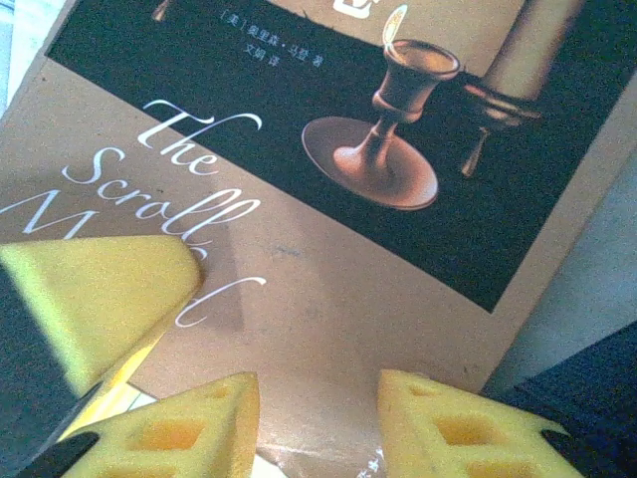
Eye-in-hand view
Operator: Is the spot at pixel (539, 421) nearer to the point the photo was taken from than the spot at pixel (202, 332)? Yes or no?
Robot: Yes.
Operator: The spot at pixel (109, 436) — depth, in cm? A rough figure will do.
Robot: From the lens, the spot at pixel (109, 436) is about 6cm away.
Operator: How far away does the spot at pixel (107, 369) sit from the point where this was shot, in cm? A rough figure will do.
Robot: As far as I can tell, the spot at pixel (107, 369) is 8cm from the camera.
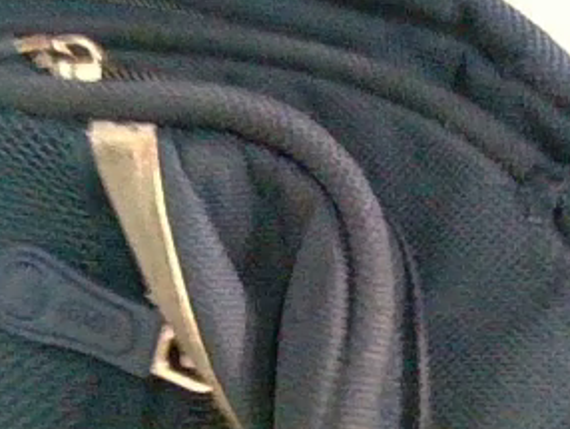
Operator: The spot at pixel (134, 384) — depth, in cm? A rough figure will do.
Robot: From the lens, the spot at pixel (134, 384) is about 11cm away.
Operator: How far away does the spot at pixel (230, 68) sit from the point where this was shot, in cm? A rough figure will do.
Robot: As far as I can tell, the spot at pixel (230, 68) is 12cm from the camera.
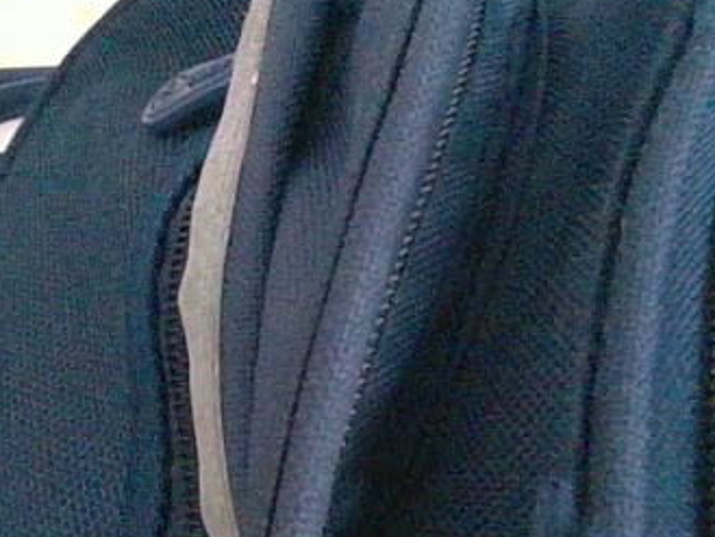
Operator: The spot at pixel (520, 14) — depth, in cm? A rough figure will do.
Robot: From the lens, the spot at pixel (520, 14) is about 10cm away.
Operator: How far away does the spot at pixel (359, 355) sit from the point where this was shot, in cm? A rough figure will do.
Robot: As far as I can tell, the spot at pixel (359, 355) is 8cm from the camera.
